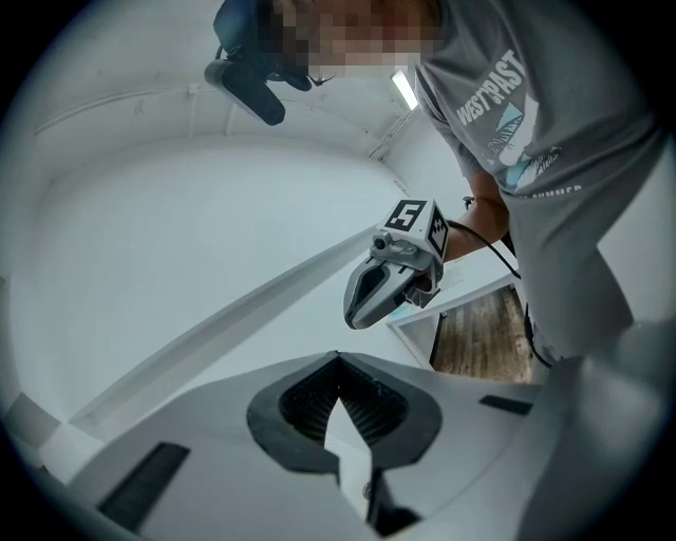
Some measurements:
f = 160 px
Is it point (357, 333) or point (435, 231) that's closer to the camera? -> point (435, 231)
What distance separates point (341, 250) from the camera in centimetres? Digits only. -> 129
Which is closer: point (432, 154), point (437, 245)? -> point (437, 245)
